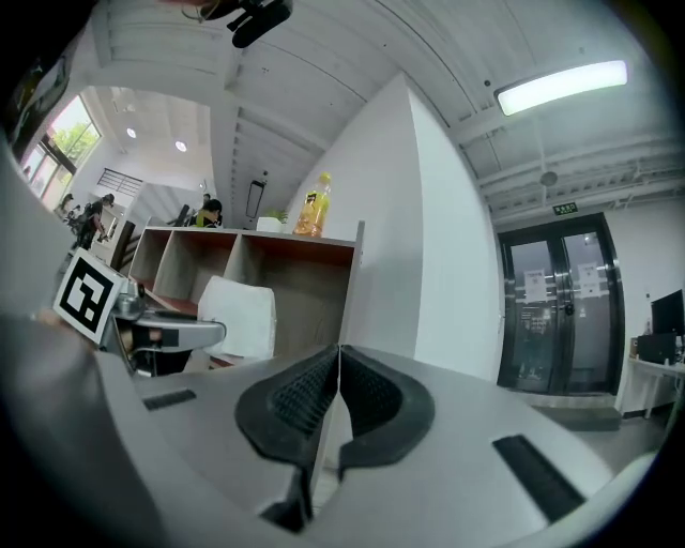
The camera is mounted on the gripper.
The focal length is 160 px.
the camera and point (457, 316) less than 20 cm apart? (yes/no)
no
Find the depth of point (422, 203).
About 35.2 cm.
What distance separates point (270, 368) from point (457, 316)?
~50.2 cm
